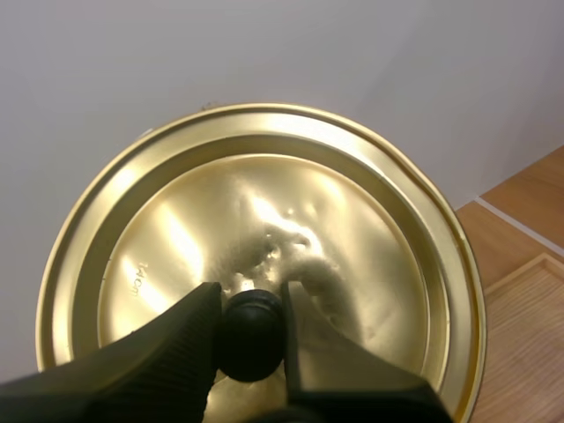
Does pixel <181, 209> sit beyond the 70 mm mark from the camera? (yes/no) Yes.
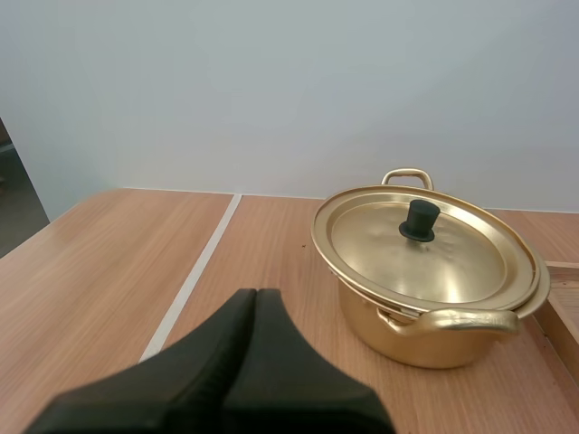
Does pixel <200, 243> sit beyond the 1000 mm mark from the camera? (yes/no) No.
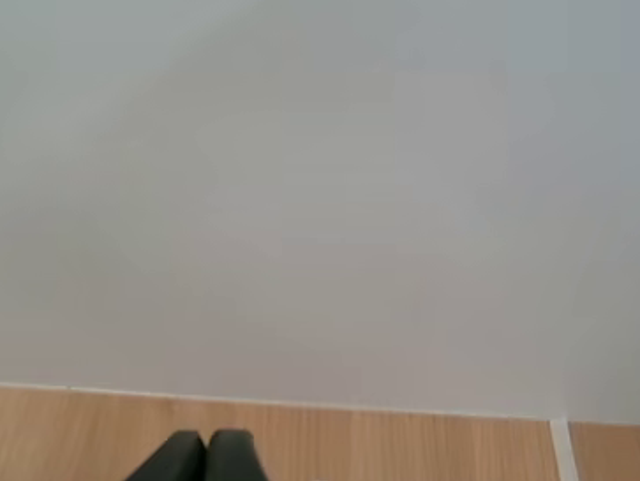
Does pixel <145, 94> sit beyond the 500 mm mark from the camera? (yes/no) No.
